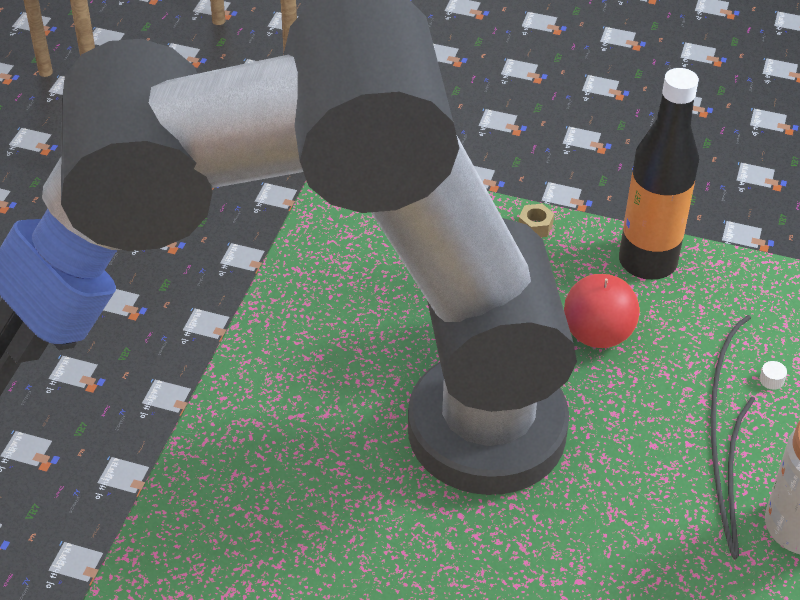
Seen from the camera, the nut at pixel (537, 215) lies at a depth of 5.1 ft.
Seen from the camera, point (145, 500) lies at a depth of 4.3 ft.
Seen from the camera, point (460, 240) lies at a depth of 3.7 ft.
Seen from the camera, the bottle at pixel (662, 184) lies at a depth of 4.7 ft.
